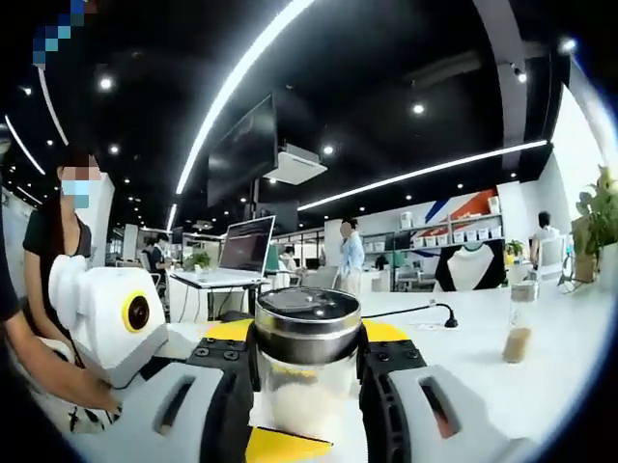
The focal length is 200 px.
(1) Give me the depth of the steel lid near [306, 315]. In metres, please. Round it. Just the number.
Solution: 0.1
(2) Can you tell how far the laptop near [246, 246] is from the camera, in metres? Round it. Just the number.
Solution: 0.8
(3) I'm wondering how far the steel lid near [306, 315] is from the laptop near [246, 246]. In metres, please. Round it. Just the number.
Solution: 0.8
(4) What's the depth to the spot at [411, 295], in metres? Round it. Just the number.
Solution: 0.9
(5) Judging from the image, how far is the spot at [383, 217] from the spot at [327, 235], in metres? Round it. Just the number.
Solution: 1.7
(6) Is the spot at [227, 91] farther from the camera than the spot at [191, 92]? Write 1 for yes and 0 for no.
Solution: 0
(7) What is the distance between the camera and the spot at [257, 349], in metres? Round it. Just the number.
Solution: 0.1
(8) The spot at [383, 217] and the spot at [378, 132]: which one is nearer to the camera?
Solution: spot at [378, 132]
